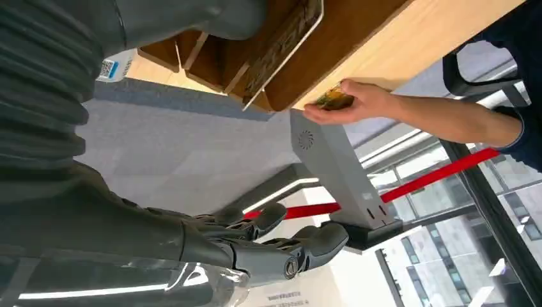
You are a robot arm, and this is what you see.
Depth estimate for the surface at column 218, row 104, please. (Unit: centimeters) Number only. 175.7
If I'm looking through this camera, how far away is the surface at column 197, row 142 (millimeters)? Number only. 2149
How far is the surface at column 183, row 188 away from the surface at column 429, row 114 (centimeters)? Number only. 286.9
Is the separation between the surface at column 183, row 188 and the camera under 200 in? Yes.
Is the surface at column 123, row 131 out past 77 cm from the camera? Yes.
